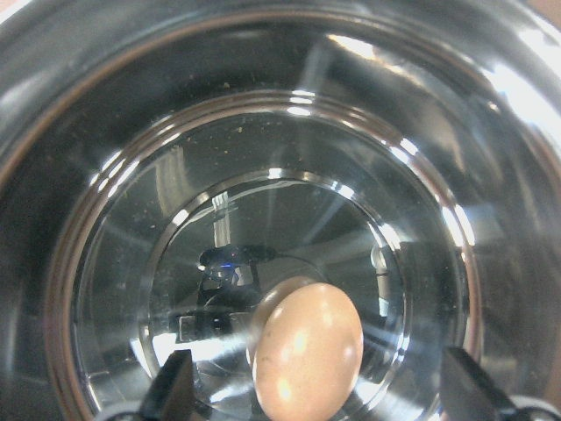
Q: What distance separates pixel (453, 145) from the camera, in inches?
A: 6.7
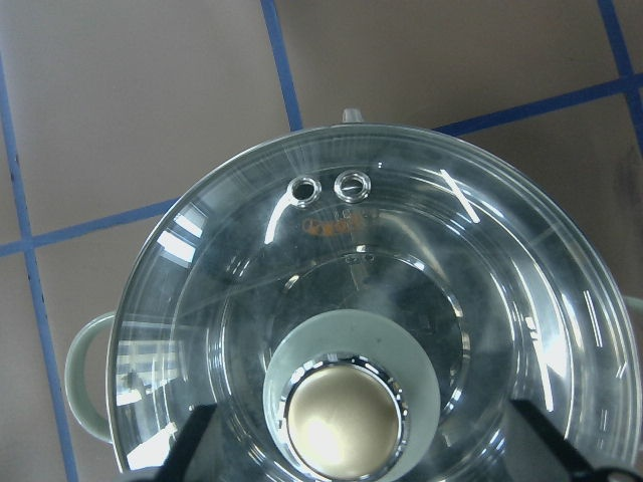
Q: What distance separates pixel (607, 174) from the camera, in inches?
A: 12.9
